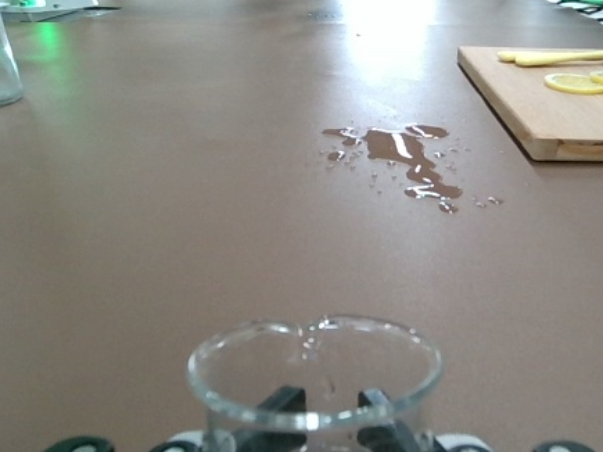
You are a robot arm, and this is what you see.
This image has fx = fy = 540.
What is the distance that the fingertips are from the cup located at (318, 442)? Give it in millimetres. 16 mm
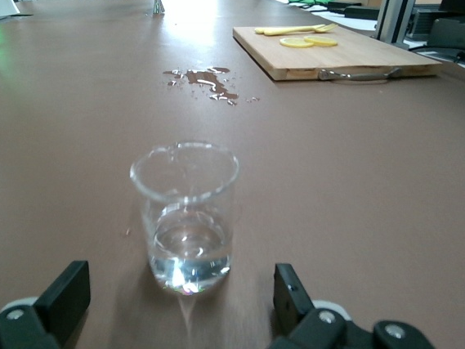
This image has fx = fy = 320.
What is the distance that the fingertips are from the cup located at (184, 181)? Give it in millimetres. 81 mm
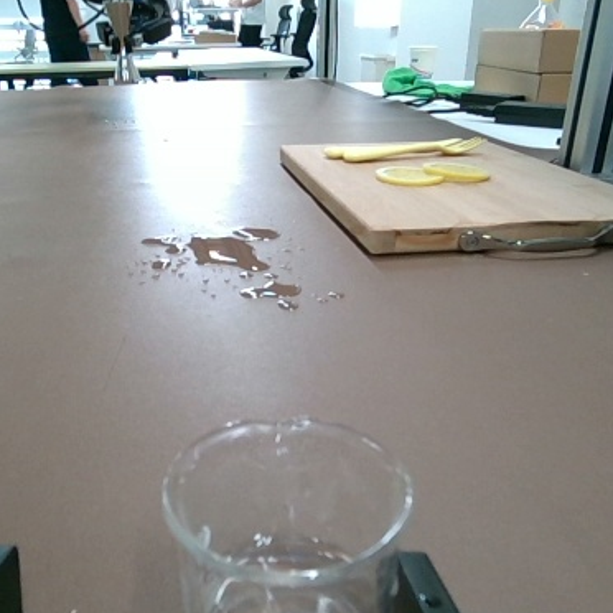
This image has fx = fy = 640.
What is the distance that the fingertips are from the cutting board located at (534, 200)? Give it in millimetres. 419 mm
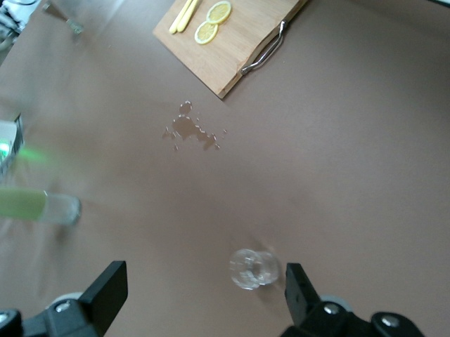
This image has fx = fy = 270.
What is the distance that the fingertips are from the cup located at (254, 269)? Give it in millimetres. 257 mm
